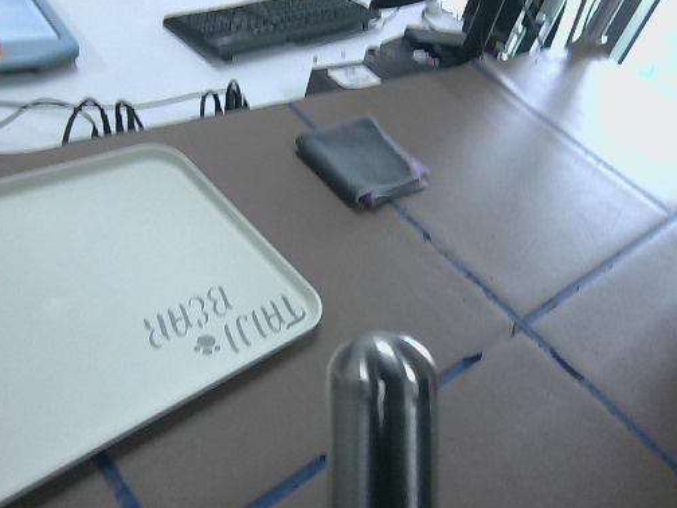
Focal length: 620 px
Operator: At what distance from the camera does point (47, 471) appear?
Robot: 38.4 cm
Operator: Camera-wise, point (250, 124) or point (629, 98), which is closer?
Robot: point (250, 124)
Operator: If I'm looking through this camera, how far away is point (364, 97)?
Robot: 88.0 cm
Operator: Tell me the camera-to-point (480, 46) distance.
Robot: 124.2 cm
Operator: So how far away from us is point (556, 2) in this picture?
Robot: 129.0 cm
